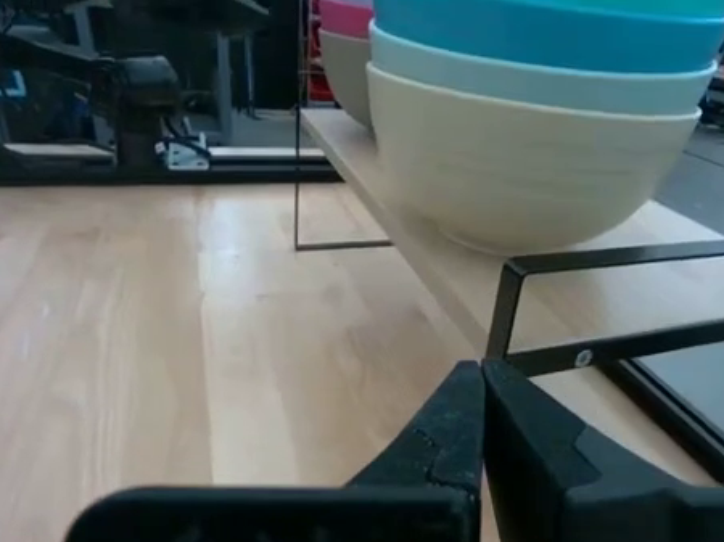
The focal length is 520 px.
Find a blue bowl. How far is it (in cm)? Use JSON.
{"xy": [514, 29], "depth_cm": 16.9}
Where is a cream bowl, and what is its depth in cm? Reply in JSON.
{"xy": [346, 49], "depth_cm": 36.5}
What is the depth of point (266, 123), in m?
3.687
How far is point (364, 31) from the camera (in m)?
0.352
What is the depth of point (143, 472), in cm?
29.3
